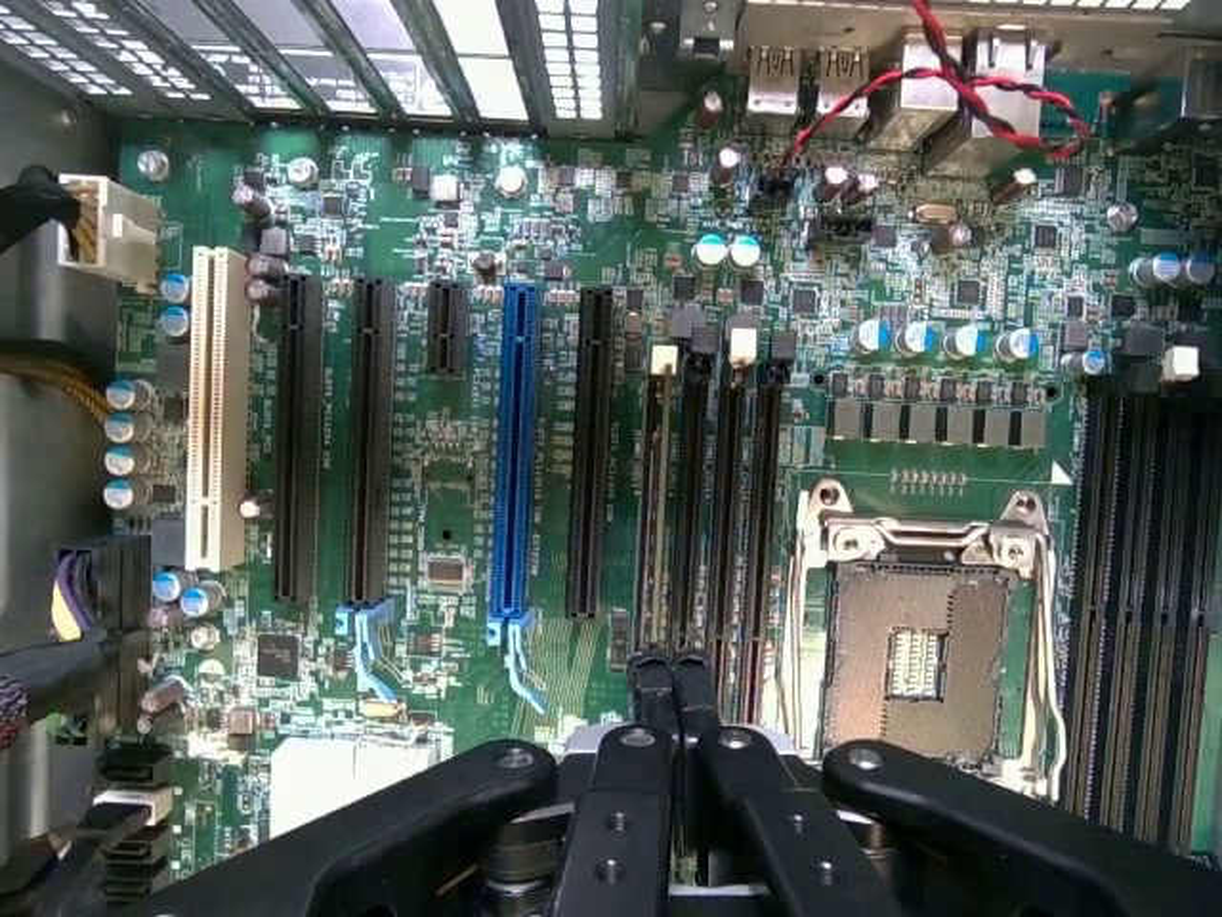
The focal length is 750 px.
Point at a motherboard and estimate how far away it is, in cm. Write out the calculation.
Pixel: (506, 415)
Endpoints: (111, 501), (1085, 434)
Size in pixels = √((1085 - 111)² + (501 - 434)²) = 976 px
Actual size ≈ 27.1 cm
Distance = focal length · actual size / size in pixels = 750 · 27.1 / 976 = 20.8 cm
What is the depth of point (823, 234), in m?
0.199
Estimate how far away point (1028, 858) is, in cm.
8.2
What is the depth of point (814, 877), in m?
0.075
